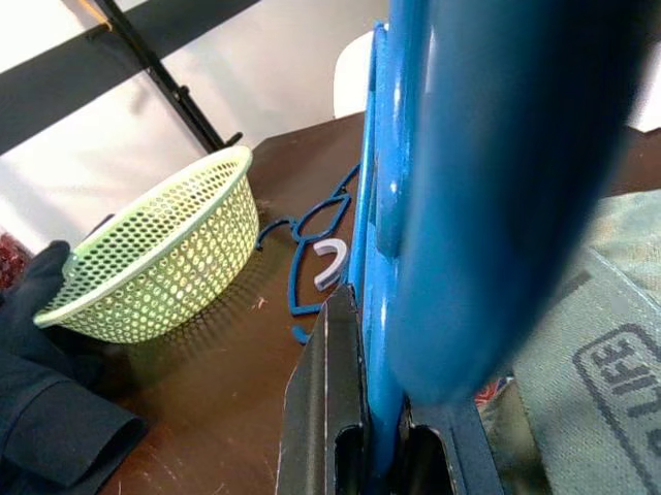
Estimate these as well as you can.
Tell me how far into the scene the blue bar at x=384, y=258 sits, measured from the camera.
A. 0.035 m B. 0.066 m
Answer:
B
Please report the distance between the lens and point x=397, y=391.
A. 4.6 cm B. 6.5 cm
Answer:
B
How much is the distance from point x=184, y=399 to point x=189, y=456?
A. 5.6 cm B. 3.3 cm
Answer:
A
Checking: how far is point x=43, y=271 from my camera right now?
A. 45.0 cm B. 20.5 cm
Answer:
A
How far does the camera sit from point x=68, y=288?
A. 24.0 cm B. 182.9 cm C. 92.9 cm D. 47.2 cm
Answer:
D
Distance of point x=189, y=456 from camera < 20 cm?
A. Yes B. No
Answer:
B
